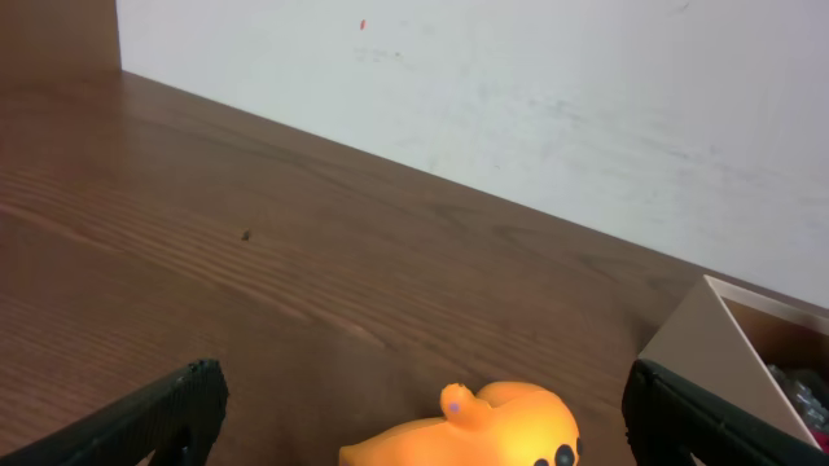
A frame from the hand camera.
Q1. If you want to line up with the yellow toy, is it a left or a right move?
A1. right

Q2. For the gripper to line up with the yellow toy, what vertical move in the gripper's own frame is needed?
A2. down 4 inches

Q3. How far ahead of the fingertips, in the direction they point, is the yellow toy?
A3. 3 inches

